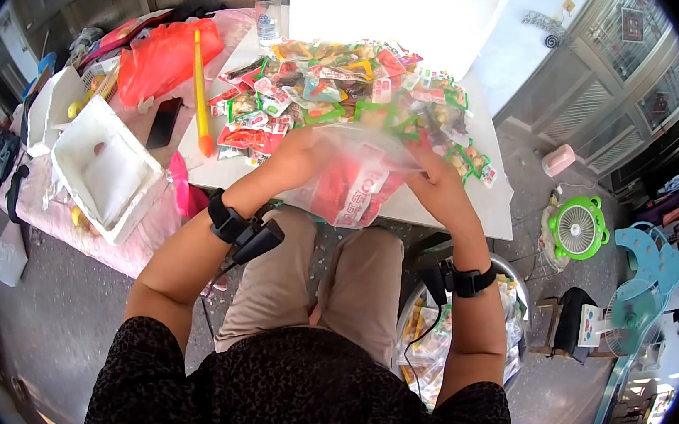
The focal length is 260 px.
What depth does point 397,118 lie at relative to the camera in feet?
1.690

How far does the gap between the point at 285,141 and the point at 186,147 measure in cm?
34.4

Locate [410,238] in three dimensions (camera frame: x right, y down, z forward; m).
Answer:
(0.286, 0.106, 0.993)

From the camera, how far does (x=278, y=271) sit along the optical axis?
44.0 cm

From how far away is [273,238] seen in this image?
300 mm

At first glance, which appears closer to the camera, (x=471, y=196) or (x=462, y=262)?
(x=462, y=262)

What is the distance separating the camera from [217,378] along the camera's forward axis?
17.9 cm

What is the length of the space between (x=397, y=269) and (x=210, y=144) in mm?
463

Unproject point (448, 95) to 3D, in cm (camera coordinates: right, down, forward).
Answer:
(30.9, -32.7, 61.6)

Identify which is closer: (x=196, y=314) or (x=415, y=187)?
(x=415, y=187)

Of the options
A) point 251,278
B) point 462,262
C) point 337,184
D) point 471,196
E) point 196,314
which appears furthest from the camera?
point 196,314

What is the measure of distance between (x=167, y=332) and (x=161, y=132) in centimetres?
55.4

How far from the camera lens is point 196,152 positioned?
1.534 feet

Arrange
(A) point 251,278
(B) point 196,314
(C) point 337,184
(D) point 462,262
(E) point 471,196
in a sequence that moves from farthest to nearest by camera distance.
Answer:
(B) point 196,314
(E) point 471,196
(A) point 251,278
(C) point 337,184
(D) point 462,262

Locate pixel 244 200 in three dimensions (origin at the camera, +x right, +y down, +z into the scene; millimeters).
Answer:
(-103, -12, 263)

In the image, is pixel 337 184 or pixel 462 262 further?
pixel 337 184

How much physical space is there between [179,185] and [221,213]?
0.271 meters

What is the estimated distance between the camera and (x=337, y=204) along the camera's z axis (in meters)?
0.357

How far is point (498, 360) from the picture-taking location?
10.11 inches

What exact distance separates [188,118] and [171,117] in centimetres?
5.1

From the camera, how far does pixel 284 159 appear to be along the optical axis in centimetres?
26.4

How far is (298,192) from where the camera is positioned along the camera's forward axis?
0.381 metres

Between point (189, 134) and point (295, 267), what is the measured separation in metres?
0.373
